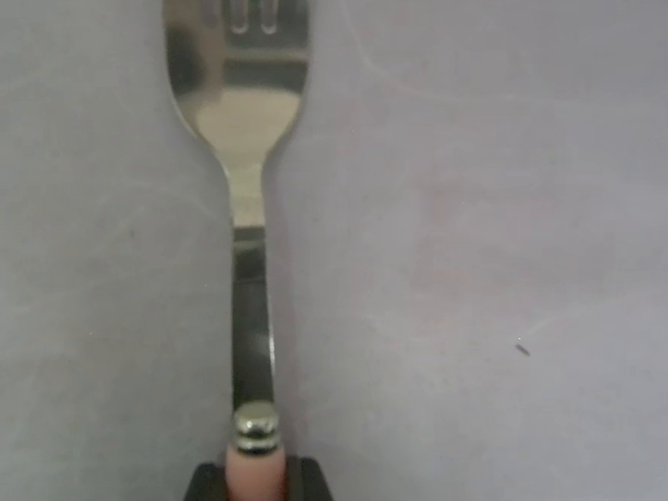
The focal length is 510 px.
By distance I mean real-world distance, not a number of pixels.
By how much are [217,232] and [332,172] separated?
0.073 ft

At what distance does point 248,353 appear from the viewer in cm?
9.0

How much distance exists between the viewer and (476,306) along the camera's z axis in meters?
0.101

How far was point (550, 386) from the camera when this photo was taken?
108mm

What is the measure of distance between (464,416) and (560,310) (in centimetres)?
2.6

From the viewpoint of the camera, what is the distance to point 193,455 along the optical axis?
9.9cm

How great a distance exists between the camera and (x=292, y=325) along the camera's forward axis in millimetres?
95

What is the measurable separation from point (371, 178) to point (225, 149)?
0.084ft

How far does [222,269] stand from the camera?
0.293 feet

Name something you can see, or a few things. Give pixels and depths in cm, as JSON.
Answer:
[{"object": "lavender tray", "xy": [639, 154], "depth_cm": 9.8}, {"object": "fork", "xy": [237, 20], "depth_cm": 7.5}]

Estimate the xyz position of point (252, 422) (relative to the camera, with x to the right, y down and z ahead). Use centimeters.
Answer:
(-1.4, 2.6, 8.5)

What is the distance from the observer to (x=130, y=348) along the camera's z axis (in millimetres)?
90

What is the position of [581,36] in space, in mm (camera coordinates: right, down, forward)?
(40, -34, 90)

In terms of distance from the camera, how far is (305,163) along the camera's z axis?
86 millimetres

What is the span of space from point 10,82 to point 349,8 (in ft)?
0.181
